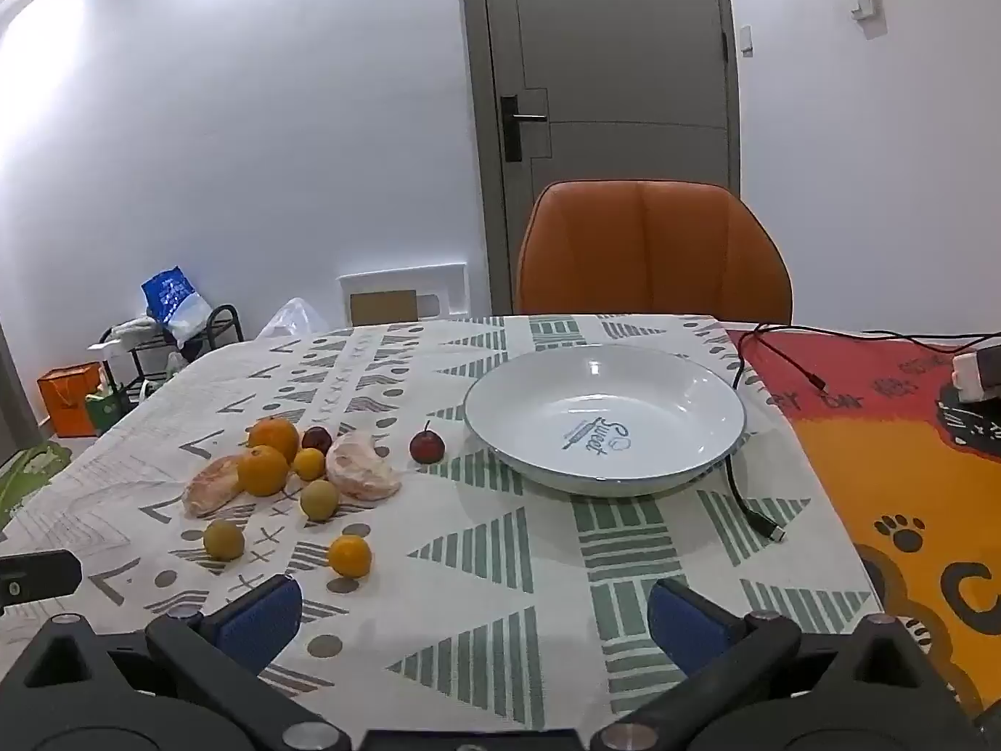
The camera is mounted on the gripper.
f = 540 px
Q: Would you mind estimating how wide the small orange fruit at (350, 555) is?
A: approx. 27 millimetres
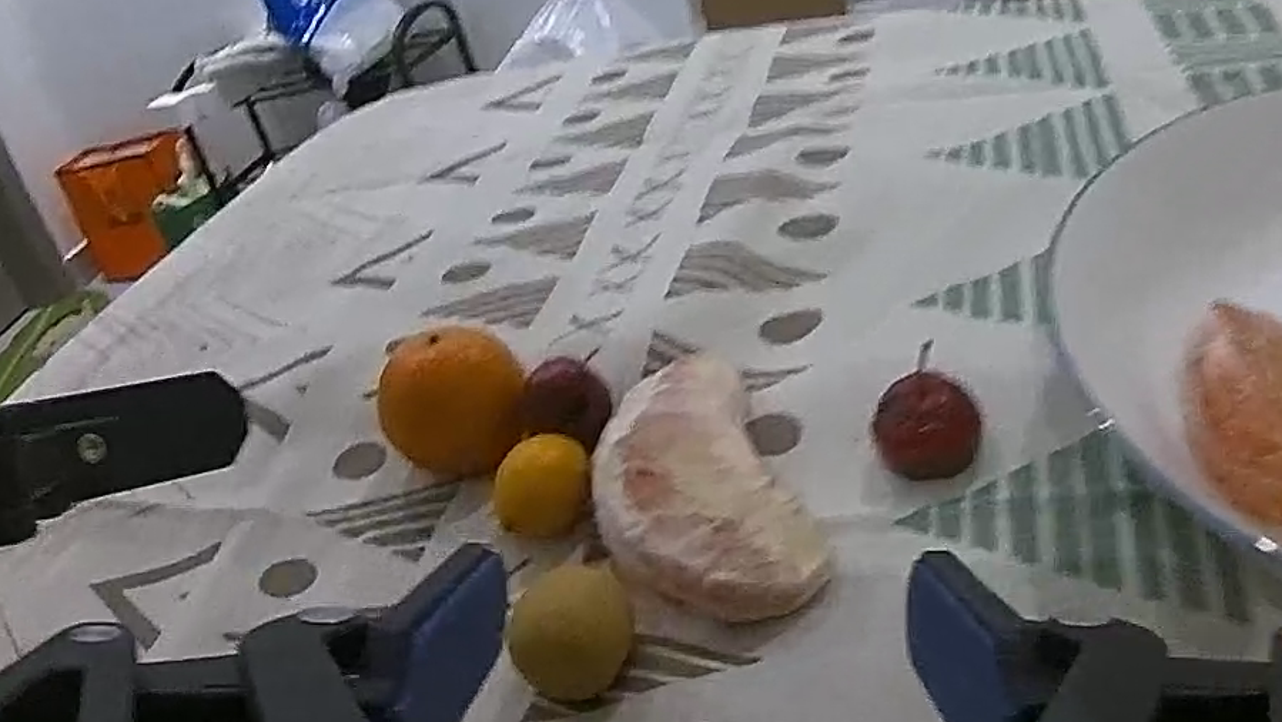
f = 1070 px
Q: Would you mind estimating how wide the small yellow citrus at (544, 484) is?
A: approx. 24 millimetres
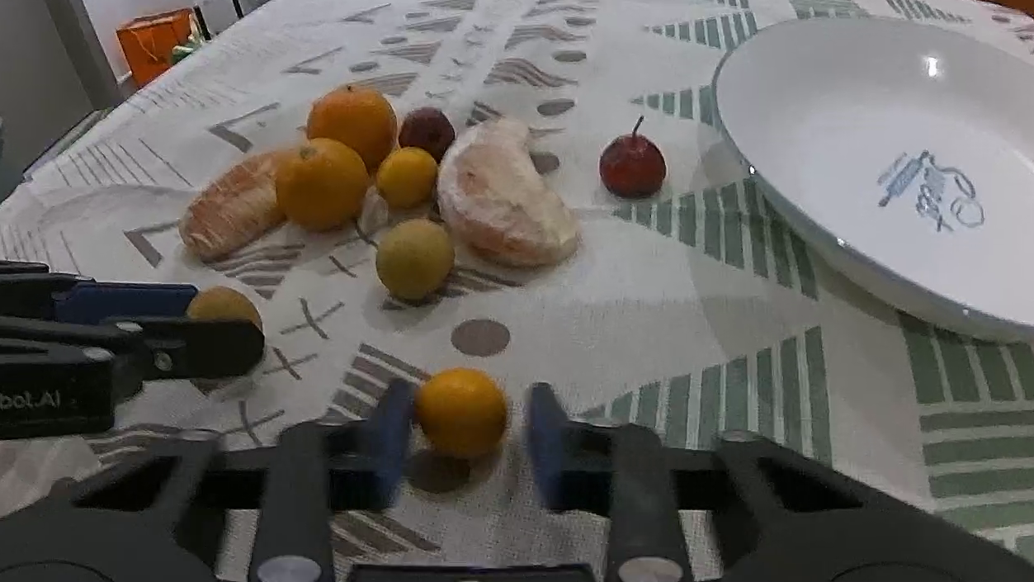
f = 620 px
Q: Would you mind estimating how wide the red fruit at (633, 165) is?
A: approx. 26 millimetres
